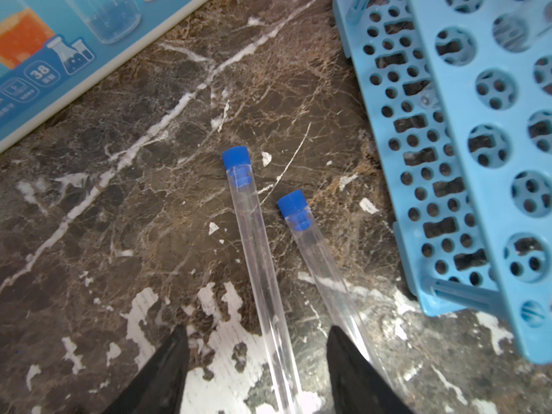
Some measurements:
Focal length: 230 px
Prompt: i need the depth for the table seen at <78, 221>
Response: ~13.3 centimeters.

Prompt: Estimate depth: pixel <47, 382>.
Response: ~12.2 centimeters.

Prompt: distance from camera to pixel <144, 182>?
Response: ~13.9 centimeters.

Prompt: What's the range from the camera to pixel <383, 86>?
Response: ~14.7 centimeters.

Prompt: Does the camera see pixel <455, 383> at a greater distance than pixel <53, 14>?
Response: Yes.

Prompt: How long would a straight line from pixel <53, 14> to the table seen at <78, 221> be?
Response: ~9.9 centimeters.

